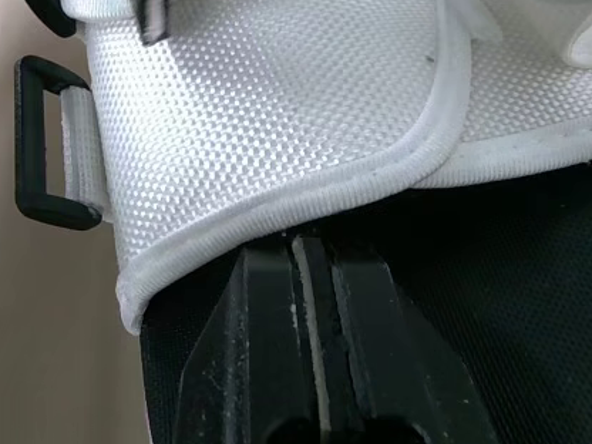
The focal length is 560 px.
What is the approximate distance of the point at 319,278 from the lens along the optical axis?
0.253 feet

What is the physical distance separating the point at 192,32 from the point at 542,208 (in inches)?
2.66

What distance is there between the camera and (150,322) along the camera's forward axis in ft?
0.339

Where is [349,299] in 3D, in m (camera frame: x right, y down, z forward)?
(0.007, 0.010, 0.073)

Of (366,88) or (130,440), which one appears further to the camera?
(130,440)

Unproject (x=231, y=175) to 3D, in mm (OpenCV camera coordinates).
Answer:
(-10, -7, 87)

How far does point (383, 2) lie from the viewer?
3.84 inches

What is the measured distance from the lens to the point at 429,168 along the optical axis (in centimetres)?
8.6

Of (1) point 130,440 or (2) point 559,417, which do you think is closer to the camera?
(2) point 559,417

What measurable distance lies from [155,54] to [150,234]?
32 millimetres

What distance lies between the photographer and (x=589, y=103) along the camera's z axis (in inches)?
3.78

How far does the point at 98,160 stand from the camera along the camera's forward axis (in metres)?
0.110

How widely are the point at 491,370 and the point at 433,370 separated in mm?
28

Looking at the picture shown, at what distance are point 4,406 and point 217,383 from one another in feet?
0.300

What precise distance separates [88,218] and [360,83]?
2.21 inches

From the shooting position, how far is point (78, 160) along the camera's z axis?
10.8 centimetres

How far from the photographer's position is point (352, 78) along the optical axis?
0.294ft

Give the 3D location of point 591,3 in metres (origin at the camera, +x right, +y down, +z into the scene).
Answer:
(0.044, -0.033, 0.084)

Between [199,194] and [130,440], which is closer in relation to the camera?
[199,194]

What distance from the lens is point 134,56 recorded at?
0.098 m
